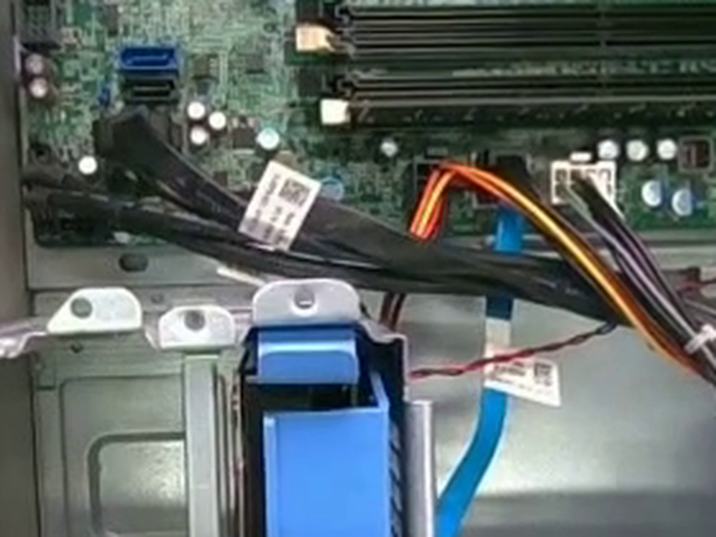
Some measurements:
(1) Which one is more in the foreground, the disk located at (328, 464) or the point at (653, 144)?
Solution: The disk located at (328, 464) is closer.
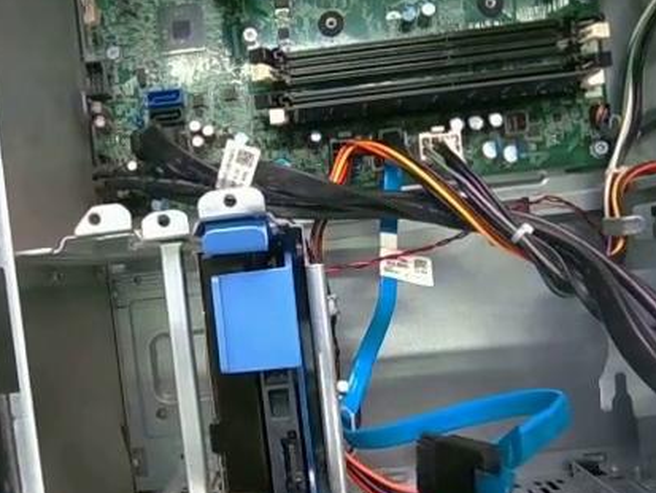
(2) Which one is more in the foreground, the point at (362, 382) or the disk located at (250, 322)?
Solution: The disk located at (250, 322) is closer.
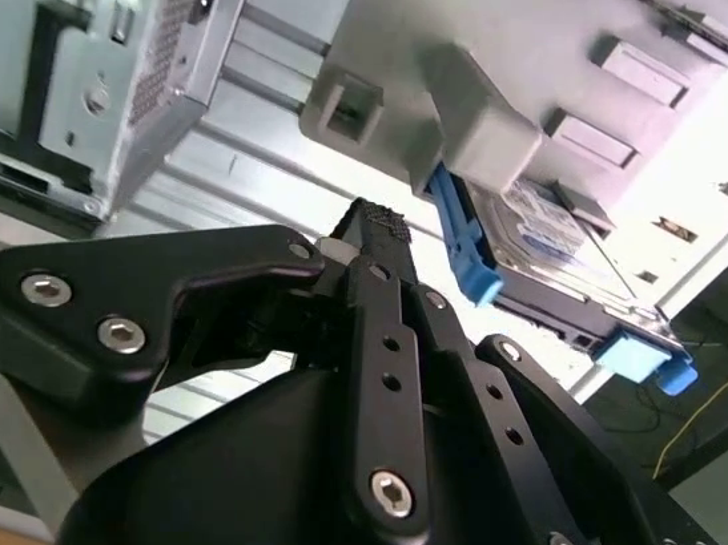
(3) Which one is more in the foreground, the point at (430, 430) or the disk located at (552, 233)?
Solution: The point at (430, 430) is closer.
